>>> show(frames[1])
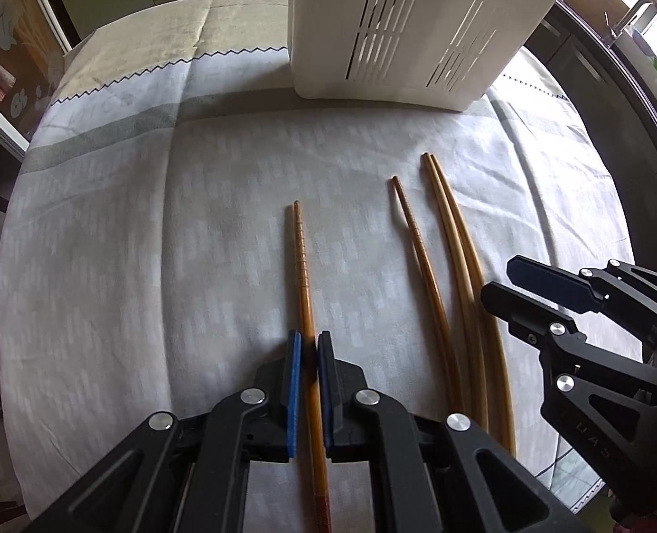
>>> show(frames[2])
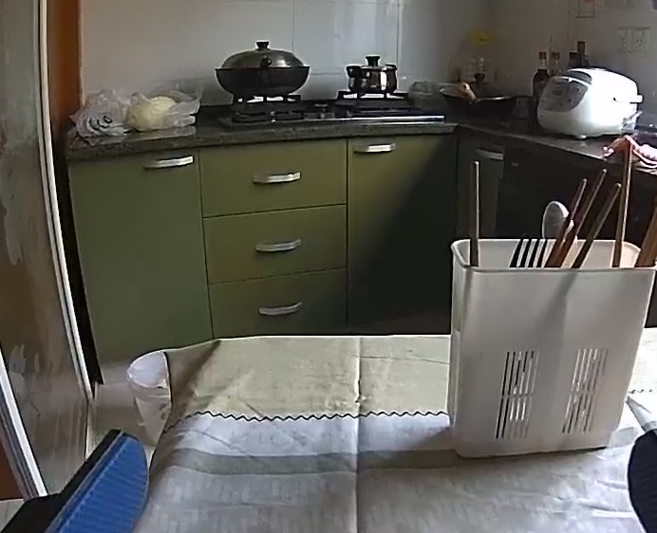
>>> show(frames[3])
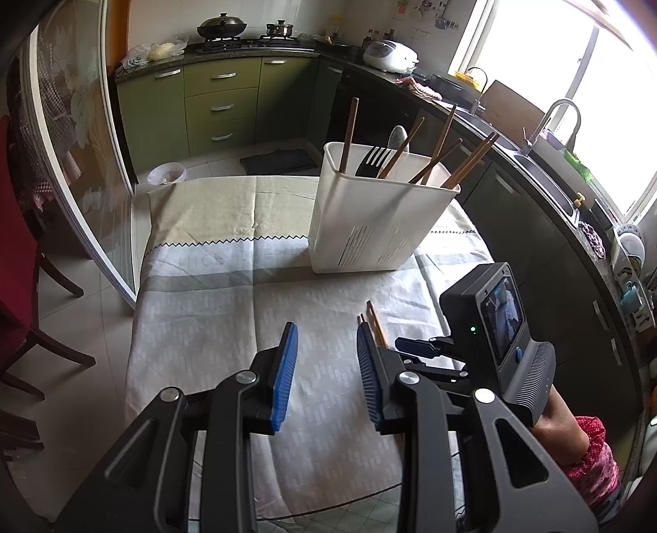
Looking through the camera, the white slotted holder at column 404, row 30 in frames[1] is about 0.110 m away.
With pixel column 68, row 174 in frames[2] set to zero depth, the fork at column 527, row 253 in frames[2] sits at -1.237 m.
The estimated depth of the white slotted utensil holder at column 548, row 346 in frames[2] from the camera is 0.381 m.
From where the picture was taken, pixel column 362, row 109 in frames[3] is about 1.158 m away.
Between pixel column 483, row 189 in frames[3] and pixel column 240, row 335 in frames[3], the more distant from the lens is pixel column 483, row 189 in frames[3].
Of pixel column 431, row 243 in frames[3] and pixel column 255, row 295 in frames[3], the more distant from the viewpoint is pixel column 431, row 243 in frames[3].
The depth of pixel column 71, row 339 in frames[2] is 1.565 m.
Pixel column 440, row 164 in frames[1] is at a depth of 0.165 m.
